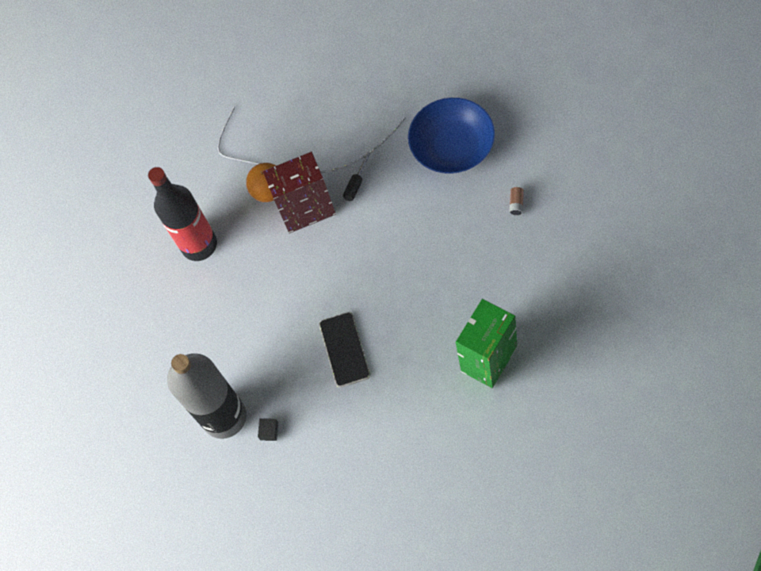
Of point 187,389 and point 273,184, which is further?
point 273,184

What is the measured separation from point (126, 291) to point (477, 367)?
2.403ft

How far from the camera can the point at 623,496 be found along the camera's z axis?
2217 mm

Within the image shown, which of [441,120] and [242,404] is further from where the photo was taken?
[441,120]

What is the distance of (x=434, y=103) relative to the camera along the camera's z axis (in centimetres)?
252.5

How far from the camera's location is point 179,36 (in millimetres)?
2713

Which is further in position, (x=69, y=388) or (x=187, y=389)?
(x=69, y=388)

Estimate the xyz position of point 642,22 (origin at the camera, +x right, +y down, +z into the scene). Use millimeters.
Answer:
(541, -542, 2585)

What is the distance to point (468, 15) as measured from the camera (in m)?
2.643

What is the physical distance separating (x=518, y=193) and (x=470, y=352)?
1.311ft

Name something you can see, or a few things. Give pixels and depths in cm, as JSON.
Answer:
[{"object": "box", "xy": [487, 342], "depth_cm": 218.4}, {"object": "block", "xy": [268, 429], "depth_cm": 231.9}]

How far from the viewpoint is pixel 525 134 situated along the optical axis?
2.518m

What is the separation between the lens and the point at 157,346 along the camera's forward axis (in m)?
2.437

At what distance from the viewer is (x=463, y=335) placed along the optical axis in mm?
2195

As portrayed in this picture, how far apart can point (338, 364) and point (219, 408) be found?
269 millimetres

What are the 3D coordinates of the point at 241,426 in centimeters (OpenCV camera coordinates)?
(-26.0, 26.3, 234.3)

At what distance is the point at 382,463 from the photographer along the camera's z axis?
2.293m

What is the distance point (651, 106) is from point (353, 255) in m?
0.667
